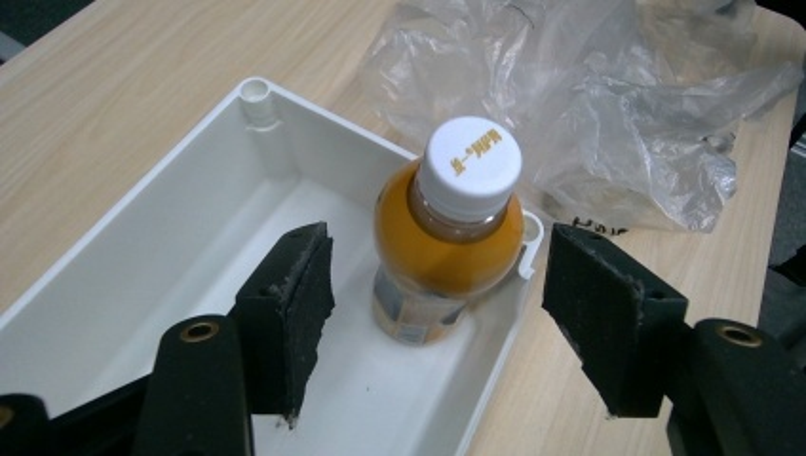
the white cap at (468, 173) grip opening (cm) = 3
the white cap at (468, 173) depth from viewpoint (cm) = 12
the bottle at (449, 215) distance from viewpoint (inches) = 5
